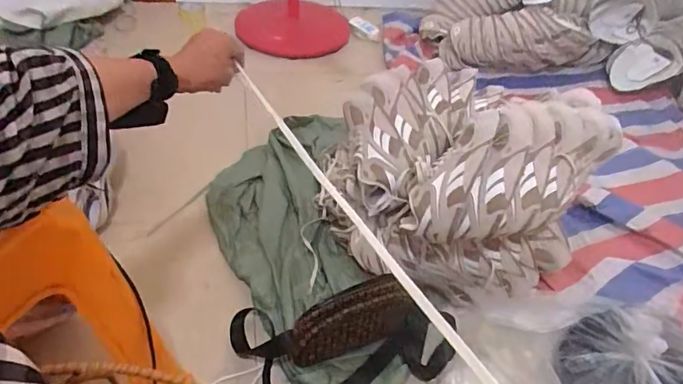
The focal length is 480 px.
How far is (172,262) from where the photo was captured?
1066 millimetres

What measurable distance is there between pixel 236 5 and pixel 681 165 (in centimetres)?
166.1

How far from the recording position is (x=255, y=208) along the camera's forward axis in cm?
116.5

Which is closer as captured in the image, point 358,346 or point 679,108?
point 358,346

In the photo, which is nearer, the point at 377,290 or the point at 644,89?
the point at 377,290

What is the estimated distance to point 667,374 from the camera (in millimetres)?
806

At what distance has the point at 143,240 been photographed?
43.26 inches

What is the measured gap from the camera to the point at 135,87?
48.2 centimetres

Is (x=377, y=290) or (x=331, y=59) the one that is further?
(x=331, y=59)

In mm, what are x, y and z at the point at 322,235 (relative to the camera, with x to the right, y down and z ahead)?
(-44, 98, 1093)

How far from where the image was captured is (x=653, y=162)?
1.367 meters

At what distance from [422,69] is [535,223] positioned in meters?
0.404

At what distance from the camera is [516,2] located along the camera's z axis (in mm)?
1716

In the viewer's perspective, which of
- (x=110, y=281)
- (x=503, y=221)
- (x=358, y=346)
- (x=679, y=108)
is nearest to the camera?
(x=110, y=281)

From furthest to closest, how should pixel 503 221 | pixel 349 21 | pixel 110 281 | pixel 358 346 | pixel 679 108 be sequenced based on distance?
pixel 349 21 → pixel 679 108 → pixel 358 346 → pixel 503 221 → pixel 110 281

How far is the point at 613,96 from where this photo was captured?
158.6cm

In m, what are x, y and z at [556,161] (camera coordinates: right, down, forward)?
(0.356, -0.050, 0.799)

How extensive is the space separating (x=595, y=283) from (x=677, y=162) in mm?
600

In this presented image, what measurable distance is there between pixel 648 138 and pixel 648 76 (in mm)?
323

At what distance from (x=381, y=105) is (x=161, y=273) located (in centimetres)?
59.8

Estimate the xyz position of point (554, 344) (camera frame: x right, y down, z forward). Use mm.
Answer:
(400, 286, 904)

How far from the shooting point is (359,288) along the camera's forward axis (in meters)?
0.808

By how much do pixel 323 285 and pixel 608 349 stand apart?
0.522 meters
